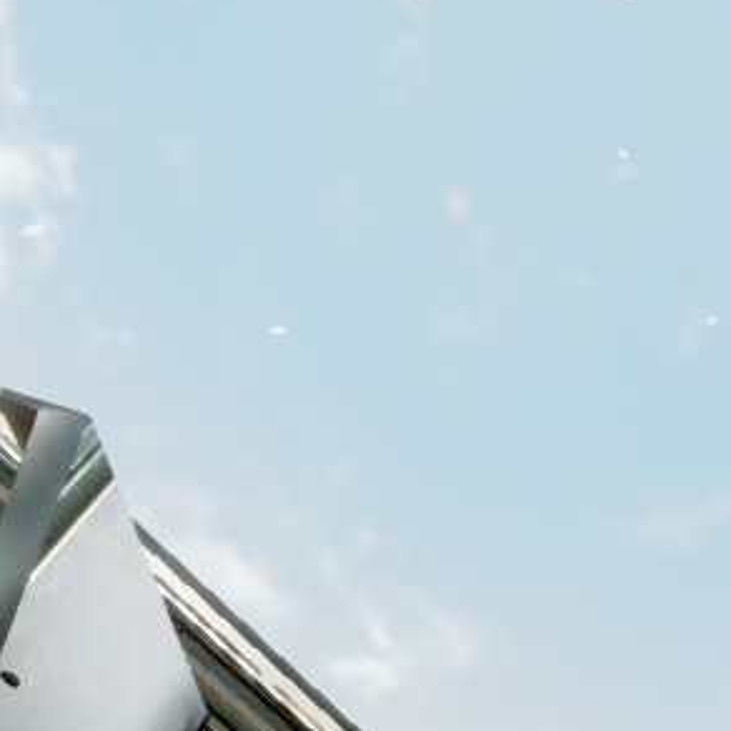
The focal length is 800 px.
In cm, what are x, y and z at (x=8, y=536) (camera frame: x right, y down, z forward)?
(-88, 42, 197)

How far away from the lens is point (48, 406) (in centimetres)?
205

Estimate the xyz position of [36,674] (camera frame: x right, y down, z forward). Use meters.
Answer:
(-0.83, 0.78, 2.02)

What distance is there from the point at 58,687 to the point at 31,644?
203 mm

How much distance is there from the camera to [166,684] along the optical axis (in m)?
2.62

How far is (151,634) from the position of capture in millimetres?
2475

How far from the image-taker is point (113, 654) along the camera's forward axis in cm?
231

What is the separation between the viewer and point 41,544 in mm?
1943

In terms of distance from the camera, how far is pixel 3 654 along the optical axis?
1896 mm

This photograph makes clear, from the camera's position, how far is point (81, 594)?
2121mm

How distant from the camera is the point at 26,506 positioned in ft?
6.49

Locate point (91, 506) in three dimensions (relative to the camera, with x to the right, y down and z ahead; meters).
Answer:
(-0.72, 0.37, 2.09)

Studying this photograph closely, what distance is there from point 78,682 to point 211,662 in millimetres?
1594

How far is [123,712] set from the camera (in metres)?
2.42

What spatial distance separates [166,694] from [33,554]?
3.07 ft
